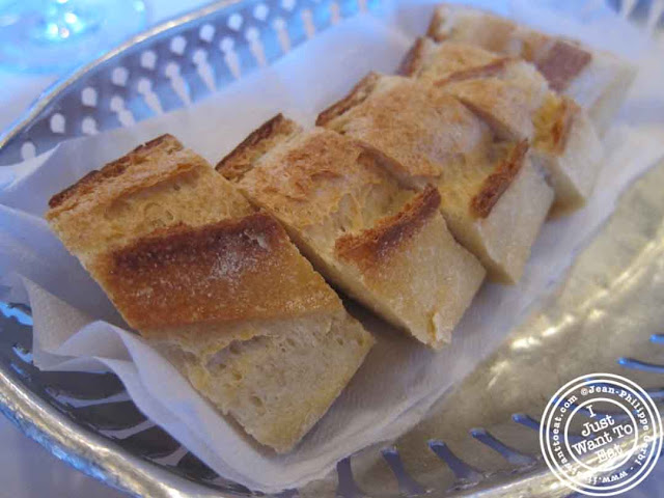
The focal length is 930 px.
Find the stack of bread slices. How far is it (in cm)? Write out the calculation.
Pixel: (344, 217)
Endpoints: (129, 321), (631, 76)
Span in the image = √((631 − 129)² + (321 − 76)²) = 559 px
Actual span ≈ 15.2 cm
Distance from the camera = focal length × actual span ÷ span in the image = 930 × 15.2 ÷ 559 = 25.3 cm
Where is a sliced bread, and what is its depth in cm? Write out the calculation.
Pixel: (214, 288)
Endpoints: (92, 173), (329, 404)
Span in the image = √((329 − 92)² + (404 − 173)²) = 331 px
Actual span ≈ 8.4 cm
Distance from the camera = focal length × actual span ÷ span in the image = 930 × 8.4 ÷ 331 = 23.6 cm
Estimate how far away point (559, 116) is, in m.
0.29
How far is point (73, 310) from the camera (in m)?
0.25
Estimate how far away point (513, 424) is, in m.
0.26
